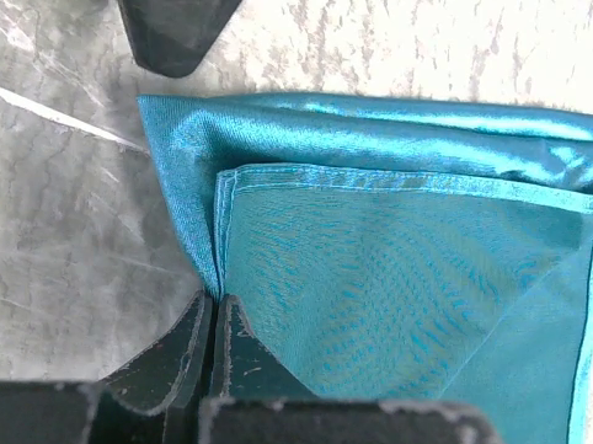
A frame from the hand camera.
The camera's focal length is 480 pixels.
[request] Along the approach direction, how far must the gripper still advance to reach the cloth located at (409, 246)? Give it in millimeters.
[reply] Around 45 millimeters forward.
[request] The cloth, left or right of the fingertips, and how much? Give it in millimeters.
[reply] Just about 74 millimeters to the right.
